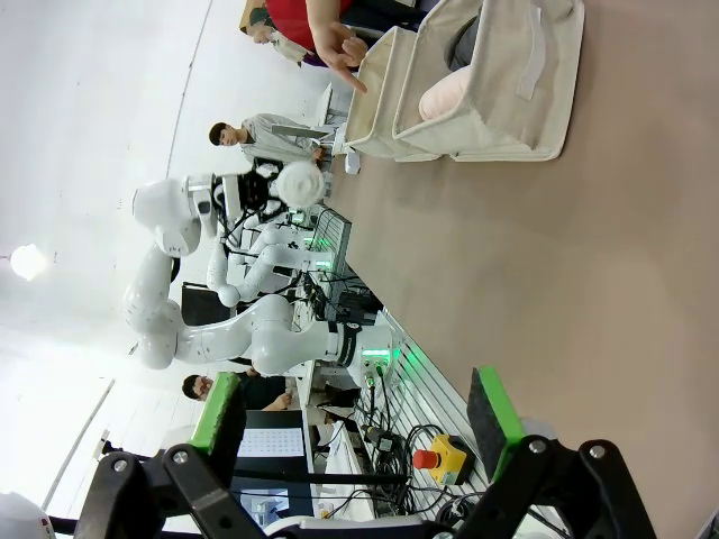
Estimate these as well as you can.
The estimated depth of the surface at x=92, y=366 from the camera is 3.88 m.
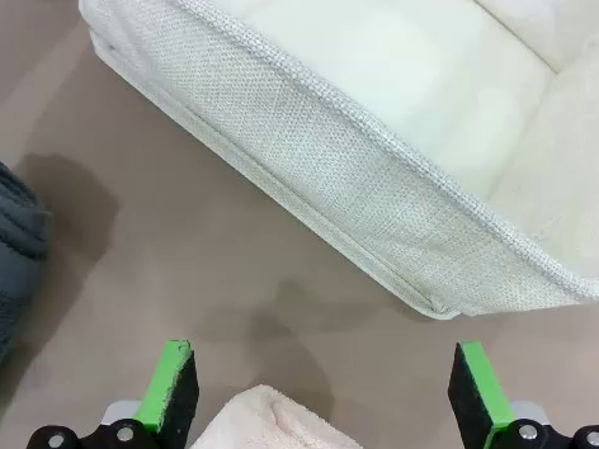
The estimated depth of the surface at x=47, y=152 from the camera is 0.24 m.
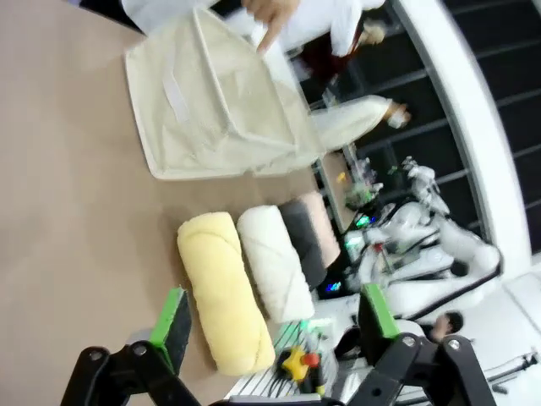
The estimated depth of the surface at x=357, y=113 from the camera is 2.08 m.
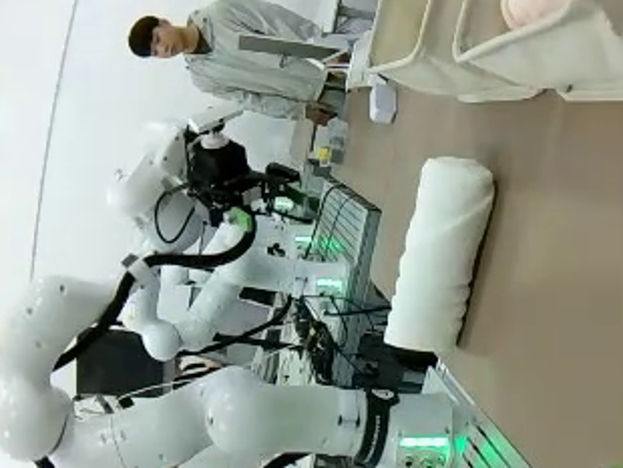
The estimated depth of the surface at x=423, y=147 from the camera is 1.09 m.
